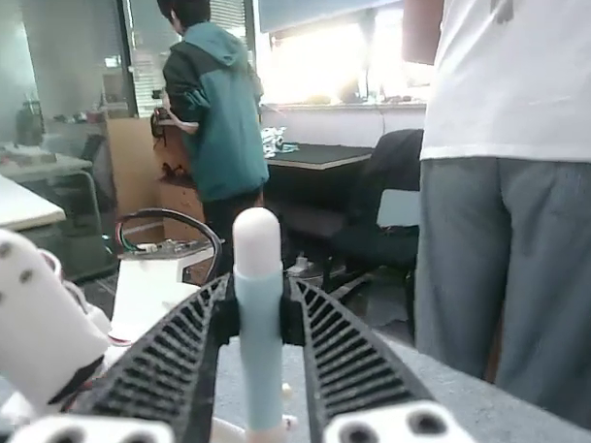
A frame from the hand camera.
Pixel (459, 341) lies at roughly 0.78 meters from the camera.
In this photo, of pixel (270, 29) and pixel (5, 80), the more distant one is pixel (270, 29).
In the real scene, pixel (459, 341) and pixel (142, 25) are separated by 2.68 meters, point to point.
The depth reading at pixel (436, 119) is 0.71 meters.
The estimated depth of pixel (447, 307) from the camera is 0.77 meters.
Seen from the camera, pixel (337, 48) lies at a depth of 2.45 meters.
